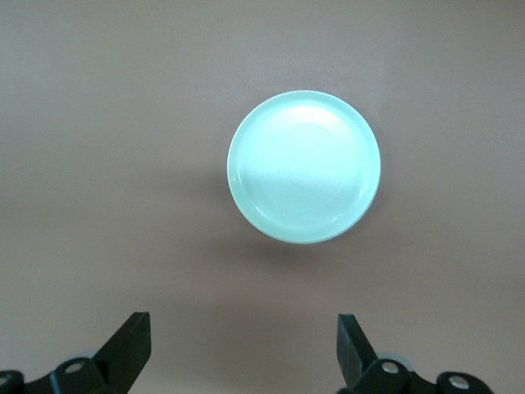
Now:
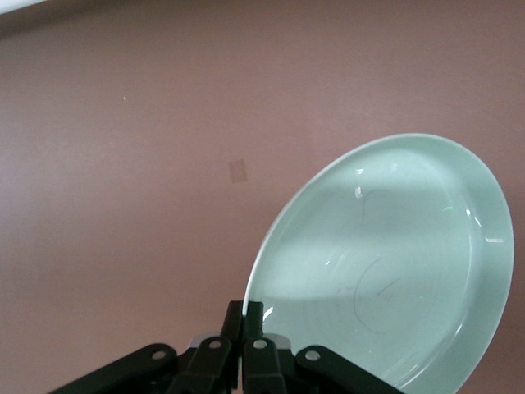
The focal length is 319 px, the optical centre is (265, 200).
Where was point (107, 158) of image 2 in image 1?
[132, 59]
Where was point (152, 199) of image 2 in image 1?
[188, 122]
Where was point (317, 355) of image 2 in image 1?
on the gripper
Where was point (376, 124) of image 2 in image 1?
[456, 91]
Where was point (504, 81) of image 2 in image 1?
out of view
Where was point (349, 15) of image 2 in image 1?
out of view
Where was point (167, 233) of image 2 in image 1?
[199, 164]
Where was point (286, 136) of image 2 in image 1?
[365, 83]
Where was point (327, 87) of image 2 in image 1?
[420, 42]
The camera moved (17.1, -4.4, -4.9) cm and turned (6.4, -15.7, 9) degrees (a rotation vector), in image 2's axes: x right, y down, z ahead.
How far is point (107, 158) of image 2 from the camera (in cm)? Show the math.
Same point in image 1: (132, 59)
Lens distortion: small
With the camera's turn undone = (132, 59) rotated by (-6.4, 15.7, -9) degrees = (214, 122)
Shift in x = 214 - 107 = 107 px
Pixels from centre = 214 - 265 = -51 px
Depth = (focal length · move right - pixels from centre · move ahead) / shift = (319 · 17.1 - (-51) · (-4.9)) / 107 = (5454.9 - 249.9) / 107 = 5205 / 107 = 48.6 cm
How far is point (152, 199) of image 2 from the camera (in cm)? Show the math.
Same point in image 1: (188, 122)
Lens distortion: small
With the camera's turn undone = (188, 122) rotated by (-6.4, 15.7, -9) degrees = (269, 166)
Shift in x = 269 - 152 = 117 px
Pixels from centre = 269 - 265 = 4 px
Depth = (focal length · move right - pixels from centre · move ahead) / shift = (319 · 17.1 - 4 · (-4.9)) / 117 = (5454.9 - (-19.6)) / 117 = 5474.5 / 117 = 46.8 cm
